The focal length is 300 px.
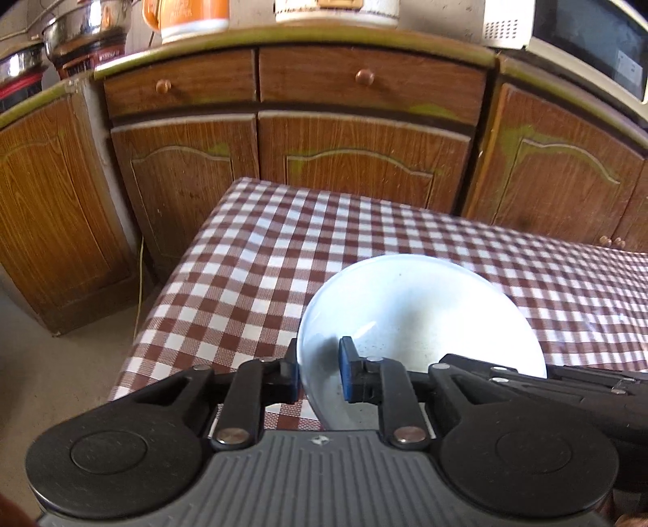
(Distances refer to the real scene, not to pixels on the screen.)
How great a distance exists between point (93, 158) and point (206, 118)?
0.329 m

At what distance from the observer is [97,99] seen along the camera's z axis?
1.478 feet

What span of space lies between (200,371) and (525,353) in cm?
15.9

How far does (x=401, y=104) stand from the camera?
1.358ft

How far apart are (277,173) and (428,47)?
13.77 inches

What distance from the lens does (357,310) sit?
0.578 feet

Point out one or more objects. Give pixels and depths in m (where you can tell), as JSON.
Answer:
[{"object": "checked table", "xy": [263, 264], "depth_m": 0.314}, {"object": "white bowl", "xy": [421, 312], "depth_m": 0.184}, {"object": "floor", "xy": [61, 385]}, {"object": "microwave", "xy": [587, 45]}]

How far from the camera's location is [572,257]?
0.363m

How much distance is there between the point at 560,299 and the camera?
0.960 ft

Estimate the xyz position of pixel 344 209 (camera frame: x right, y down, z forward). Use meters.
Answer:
(0.030, -0.089, 0.408)

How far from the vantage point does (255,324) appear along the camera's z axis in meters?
0.261

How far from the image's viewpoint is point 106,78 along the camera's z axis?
412mm

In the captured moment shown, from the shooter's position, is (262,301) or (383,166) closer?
(262,301)

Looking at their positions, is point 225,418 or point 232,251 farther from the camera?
point 232,251

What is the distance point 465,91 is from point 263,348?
0.464 m

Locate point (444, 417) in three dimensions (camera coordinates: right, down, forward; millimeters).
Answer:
(35, 41, 74)

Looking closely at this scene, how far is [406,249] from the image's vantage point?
340 mm

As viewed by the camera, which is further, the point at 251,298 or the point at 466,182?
the point at 466,182
